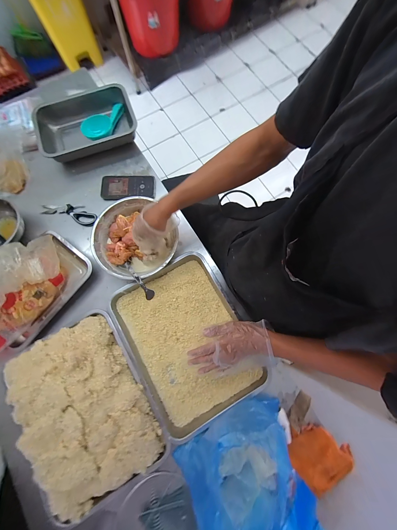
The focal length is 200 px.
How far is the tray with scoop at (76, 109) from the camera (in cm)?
68.8
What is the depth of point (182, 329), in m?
0.513
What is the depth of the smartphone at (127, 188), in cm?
66.2
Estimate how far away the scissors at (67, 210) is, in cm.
64.5
